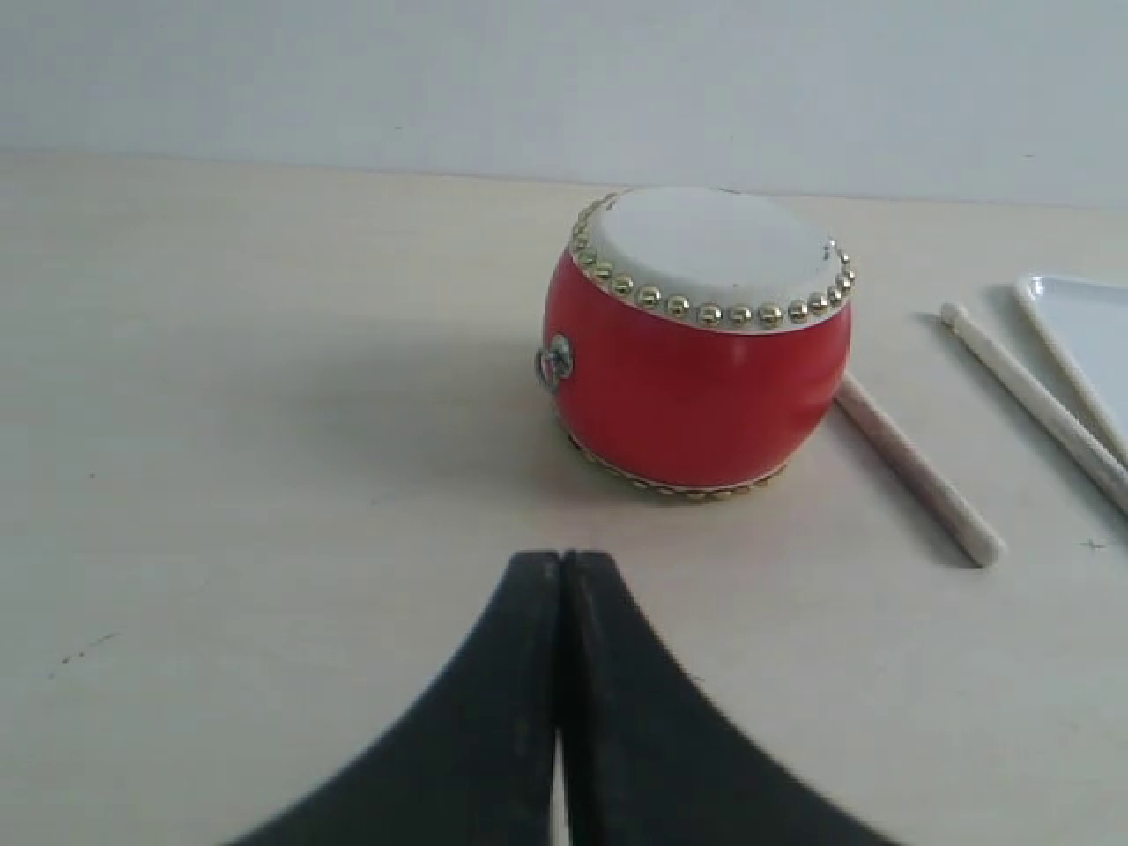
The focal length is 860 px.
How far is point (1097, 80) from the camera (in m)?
0.69
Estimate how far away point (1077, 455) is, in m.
0.46
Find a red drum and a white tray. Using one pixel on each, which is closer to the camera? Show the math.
Red drum: at (691, 360), depth ≈ 34.4 cm
White tray: at (1079, 316), depth ≈ 59.2 cm
Compare the depths: 34.4 < 59.2
Closer: red drum
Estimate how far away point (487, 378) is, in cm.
46.4
